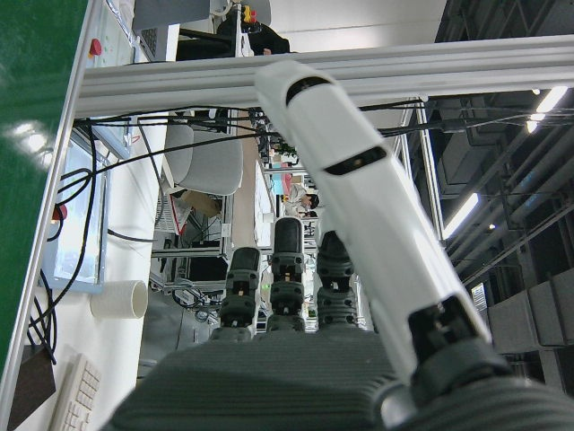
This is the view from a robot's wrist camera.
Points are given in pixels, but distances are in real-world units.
Straight-line distance, the spot at (135,73) to the spot at (516,45)?
Answer:
483 millimetres
Can you tell how far the spot at (135,73) is from the camera?
Answer:
546 millimetres
Check: the spot at (452,418) nearer than 200 millimetres to camera? Yes or no?
Answer:
yes
Which of the spot at (334,66) and the spot at (243,261) is at the greater distance from the camera?
Answer:
the spot at (334,66)
If I drew a straight line from the spot at (243,261) to the spot at (479,393), how long would it be?
Answer:
191 millimetres
How far does the camera sit from the spot at (123,254)?
Answer:
1034 millimetres
